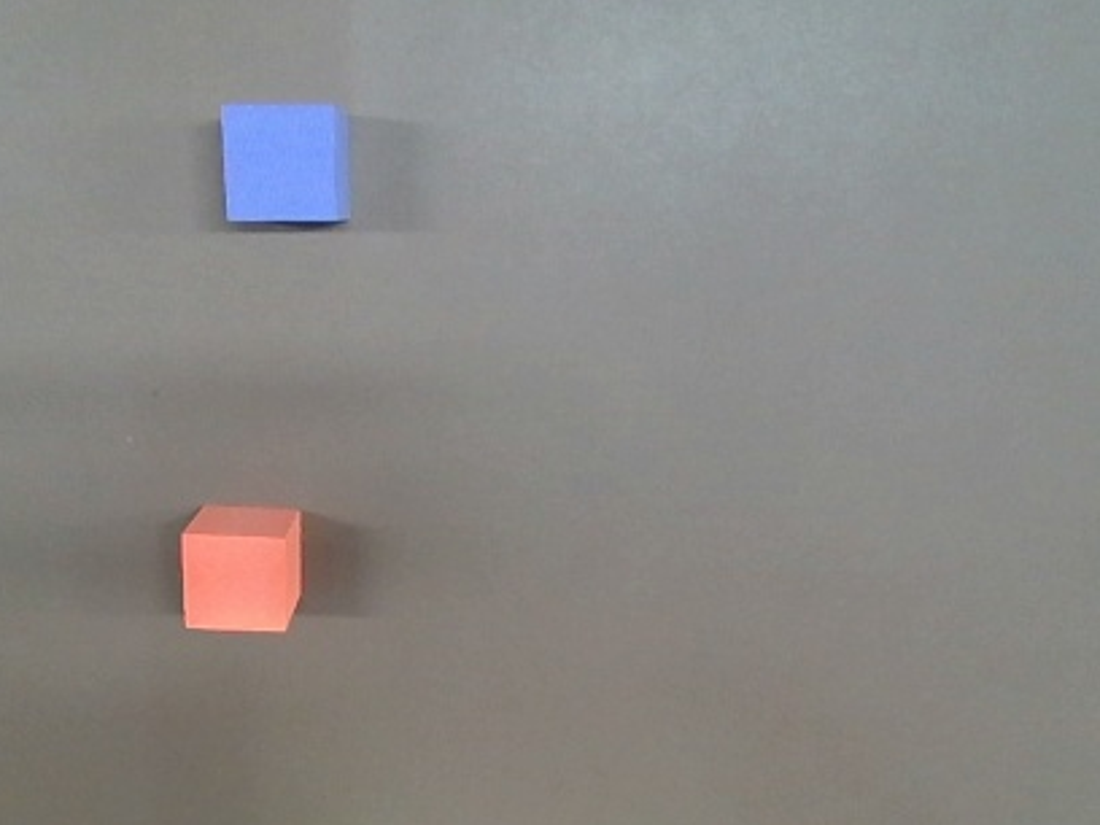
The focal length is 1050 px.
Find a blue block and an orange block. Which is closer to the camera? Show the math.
Blue block: pixel (287, 149), depth ≈ 55.0 cm
Orange block: pixel (238, 548), depth ≈ 62.1 cm
Compare the depths: 55.0 < 62.1
Answer: blue block
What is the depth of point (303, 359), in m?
0.65
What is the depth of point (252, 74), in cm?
60.1
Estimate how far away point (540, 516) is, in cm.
67.2
